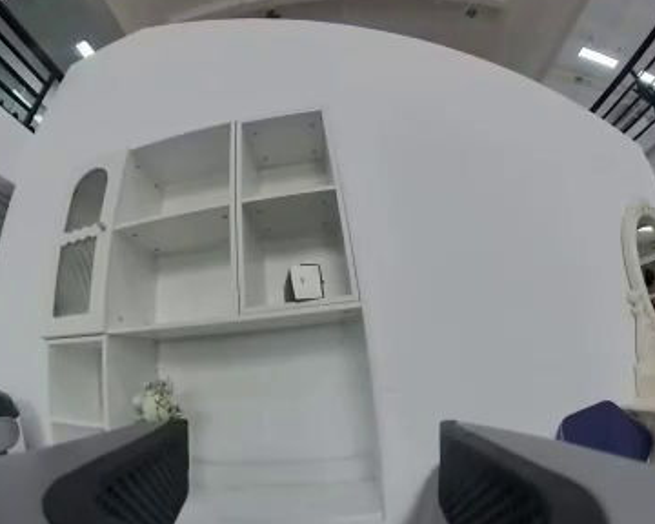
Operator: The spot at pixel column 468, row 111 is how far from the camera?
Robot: around 44.6 in
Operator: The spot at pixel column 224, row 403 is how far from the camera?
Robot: around 30.0 in
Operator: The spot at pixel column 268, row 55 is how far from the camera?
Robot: around 51.6 in
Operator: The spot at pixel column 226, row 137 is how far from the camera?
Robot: around 34.1 in
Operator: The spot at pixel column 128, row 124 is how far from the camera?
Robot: around 46.8 in
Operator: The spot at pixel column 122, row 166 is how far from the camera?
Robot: around 30.4 in
